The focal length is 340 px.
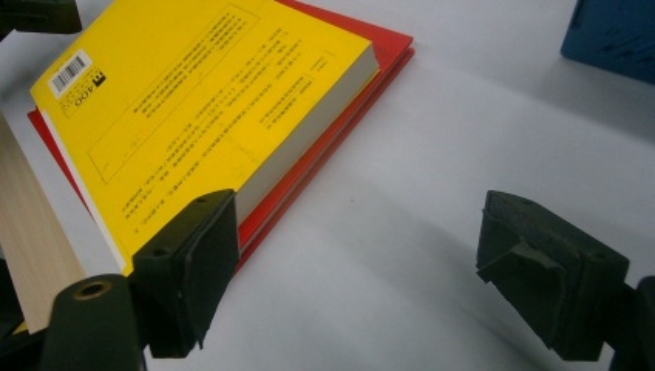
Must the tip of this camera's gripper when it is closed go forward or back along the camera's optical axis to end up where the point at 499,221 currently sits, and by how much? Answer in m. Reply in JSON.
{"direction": "back", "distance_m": 0.026}

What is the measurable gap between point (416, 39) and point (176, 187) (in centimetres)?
13.9

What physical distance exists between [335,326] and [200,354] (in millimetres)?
63

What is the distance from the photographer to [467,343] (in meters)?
0.113

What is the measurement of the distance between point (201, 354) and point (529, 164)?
0.156 meters

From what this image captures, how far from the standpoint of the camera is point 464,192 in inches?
5.25

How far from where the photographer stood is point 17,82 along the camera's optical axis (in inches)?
12.43

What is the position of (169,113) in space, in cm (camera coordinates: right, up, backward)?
(-8.2, 3.8, -17.3)

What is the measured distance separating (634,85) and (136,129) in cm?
22.5

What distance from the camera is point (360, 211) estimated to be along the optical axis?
0.145 metres

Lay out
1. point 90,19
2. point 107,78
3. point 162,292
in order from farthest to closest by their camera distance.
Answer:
point 90,19 → point 107,78 → point 162,292

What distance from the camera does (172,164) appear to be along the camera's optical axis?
0.520 ft

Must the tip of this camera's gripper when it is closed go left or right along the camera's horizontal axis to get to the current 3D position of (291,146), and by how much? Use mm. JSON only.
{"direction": "left", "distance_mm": 24}

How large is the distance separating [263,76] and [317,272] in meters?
0.094

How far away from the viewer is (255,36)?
0.172 meters

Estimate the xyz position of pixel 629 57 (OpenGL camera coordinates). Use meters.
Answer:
(0.111, 0.047, -0.122)

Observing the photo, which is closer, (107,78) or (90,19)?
(107,78)

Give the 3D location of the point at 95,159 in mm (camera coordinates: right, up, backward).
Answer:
(-126, 15, -182)

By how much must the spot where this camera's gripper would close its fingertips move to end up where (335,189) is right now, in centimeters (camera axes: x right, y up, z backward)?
(-0.5, 0.7, -4.2)

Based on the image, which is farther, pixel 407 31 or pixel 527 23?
pixel 407 31

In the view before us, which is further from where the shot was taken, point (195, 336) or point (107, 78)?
point (107, 78)

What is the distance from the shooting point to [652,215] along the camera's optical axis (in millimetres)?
109

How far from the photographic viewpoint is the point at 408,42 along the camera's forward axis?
0.160 m

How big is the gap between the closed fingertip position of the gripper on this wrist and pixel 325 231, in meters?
0.038

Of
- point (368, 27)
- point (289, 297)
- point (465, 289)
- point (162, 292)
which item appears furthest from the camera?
point (368, 27)

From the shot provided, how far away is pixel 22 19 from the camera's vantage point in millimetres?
237

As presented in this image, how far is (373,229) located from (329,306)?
3.6 cm
